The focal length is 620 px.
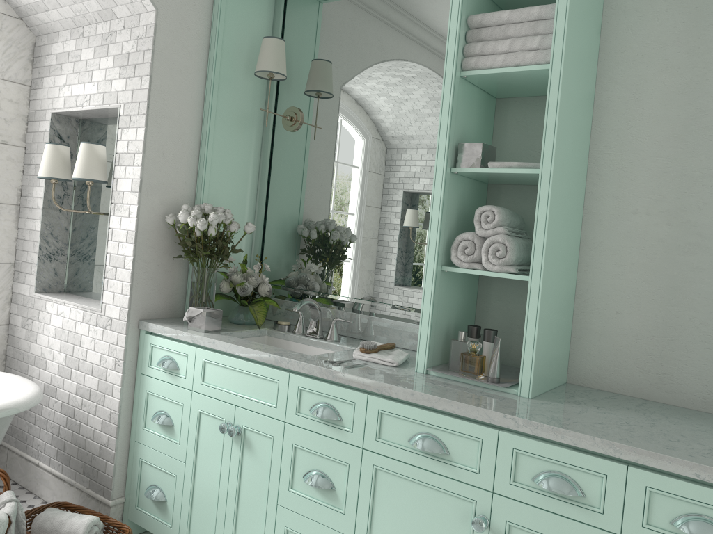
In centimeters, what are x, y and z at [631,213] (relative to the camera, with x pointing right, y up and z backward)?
(113, 12, -254)

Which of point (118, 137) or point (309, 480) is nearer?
point (309, 480)

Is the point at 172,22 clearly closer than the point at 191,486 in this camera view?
No

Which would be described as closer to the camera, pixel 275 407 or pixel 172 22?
pixel 275 407

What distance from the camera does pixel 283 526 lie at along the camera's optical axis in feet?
8.50

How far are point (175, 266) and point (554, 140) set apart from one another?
211 cm

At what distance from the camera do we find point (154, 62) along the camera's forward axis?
10.4 feet

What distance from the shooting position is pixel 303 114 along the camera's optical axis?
3.59 metres

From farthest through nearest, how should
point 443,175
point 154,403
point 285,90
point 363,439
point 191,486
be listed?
point 285,90, point 154,403, point 191,486, point 443,175, point 363,439

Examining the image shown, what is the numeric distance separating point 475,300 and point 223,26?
2.04 meters

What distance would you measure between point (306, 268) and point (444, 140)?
1296 millimetres

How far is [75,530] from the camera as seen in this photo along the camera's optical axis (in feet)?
8.63

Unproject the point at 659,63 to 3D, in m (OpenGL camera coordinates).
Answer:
(1.23, 0.72, -2.51)

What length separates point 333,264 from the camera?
341 centimetres

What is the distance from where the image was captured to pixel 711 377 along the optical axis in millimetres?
2346

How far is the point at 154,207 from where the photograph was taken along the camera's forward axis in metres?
3.24

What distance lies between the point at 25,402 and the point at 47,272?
1.03 m

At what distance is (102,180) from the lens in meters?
3.33

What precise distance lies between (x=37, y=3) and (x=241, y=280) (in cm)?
202

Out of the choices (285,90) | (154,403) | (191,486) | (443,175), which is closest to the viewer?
(443,175)

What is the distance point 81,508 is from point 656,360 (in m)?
2.70

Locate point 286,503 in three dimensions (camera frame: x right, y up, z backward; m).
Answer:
(-0.29, -1.10, -2.59)

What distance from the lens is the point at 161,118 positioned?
323 cm
